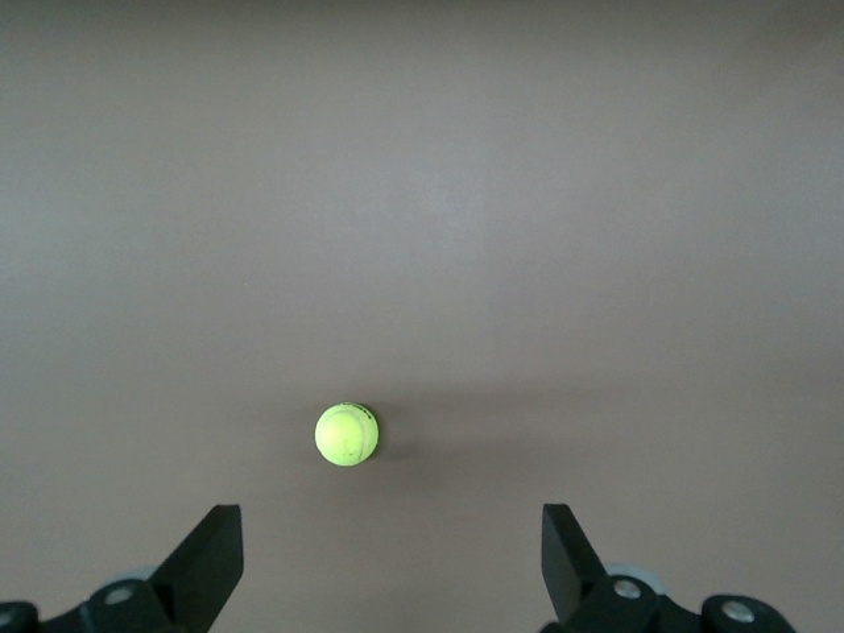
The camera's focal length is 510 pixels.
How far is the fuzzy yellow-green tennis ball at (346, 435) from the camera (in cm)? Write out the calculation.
Actual span ≈ 6.3 cm
Edge pixels: (346, 404), (346, 466)
Apparent span = 466 - 404 = 62 px
Distance from the camera = focal length · actual span / apparent span = 510 · 6.3 / 62 = 51.8 cm
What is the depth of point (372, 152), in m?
0.548
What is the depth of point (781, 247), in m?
0.542
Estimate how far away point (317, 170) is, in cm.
55.1
